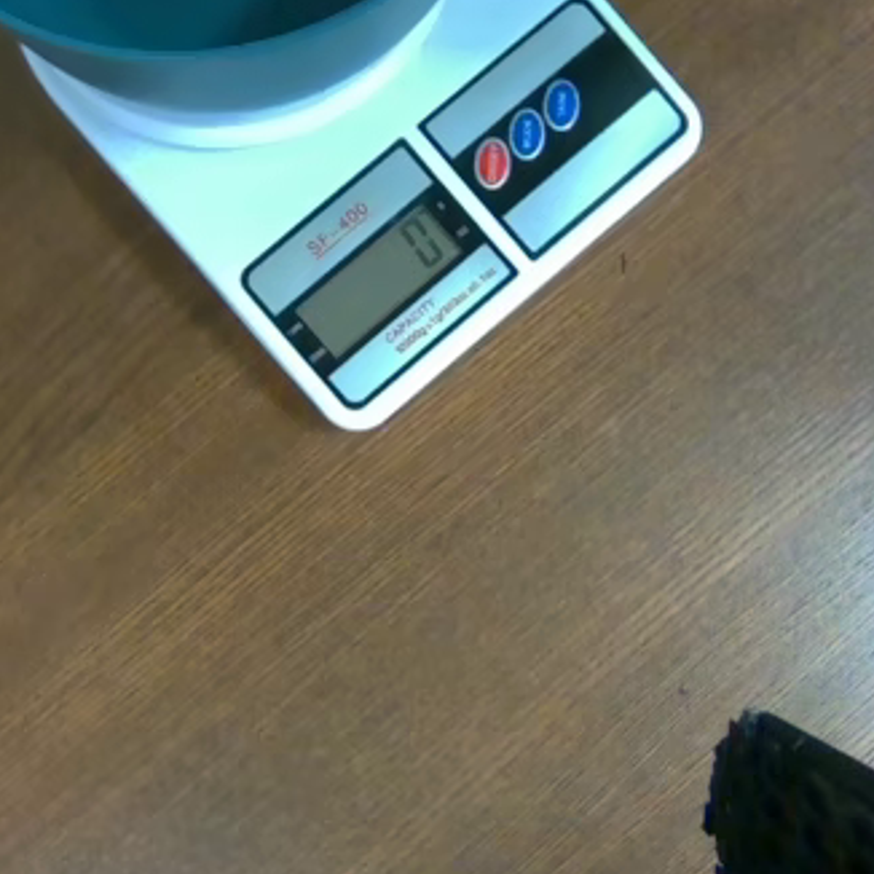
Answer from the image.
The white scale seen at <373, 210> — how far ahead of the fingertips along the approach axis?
Something like 20.4 cm.
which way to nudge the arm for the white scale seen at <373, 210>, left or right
Hmm, right.
